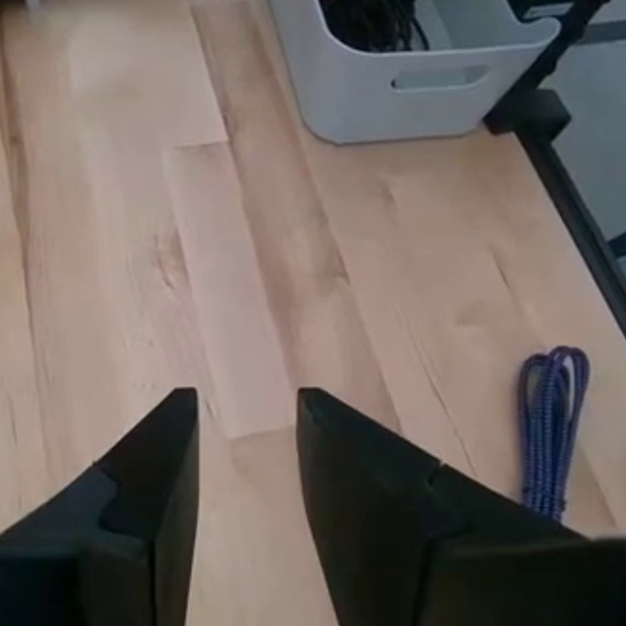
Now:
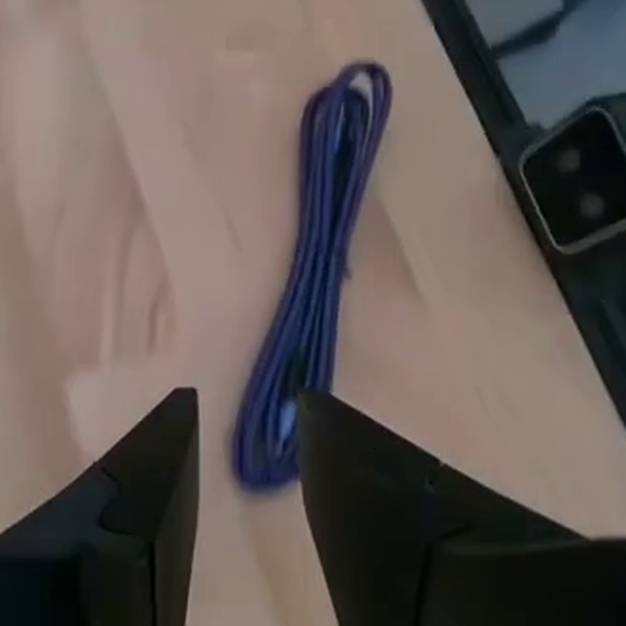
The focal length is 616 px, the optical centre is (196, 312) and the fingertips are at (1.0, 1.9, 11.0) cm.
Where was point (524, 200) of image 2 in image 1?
out of view
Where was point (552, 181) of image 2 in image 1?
out of view
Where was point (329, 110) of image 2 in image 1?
[545, 384]
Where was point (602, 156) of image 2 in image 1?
out of view
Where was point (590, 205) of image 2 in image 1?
out of view
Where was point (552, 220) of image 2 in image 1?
out of view
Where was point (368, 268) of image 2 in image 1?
[576, 504]
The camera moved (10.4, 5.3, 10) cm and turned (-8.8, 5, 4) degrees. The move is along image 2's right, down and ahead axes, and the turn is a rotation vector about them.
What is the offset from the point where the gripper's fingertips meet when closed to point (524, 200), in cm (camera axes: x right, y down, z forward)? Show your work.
In image 1: out of view, so can't triangulate
Depth by eye ≈ 24.6 cm
Right of the camera = (x − centre x) × depth ÷ focal length = (524 − 196) × 24.6 ÷ 616 = 13.1 cm
Down from the camera = (y − centre y) × depth ÷ focal length = (200 − 312) × 24.6 ÷ 616 = -4.5 cm
Offset = (right, down, depth) − fingertips = (13.1, -4.5, 24.6) − (1.0, 1.9, 11.0) = (12.1, -6.4, 13.6) cm
Is that point where the fingertips would close? no
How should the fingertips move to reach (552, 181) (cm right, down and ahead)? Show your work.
In image 1: out of view, so can't triangulate
Depth by eye ≈ 23.1 cm
Right of the camera ≈ 13.5 cm
Down from the camera ≈ -5.0 cm
Offset = (right, down, depth) − fingertips = (13.5, -5.0, 23.1) − (1.0, 1.9, 11.0) = (12.5, -6.9, 12.1) cm
Is that point where the fingertips would close? no
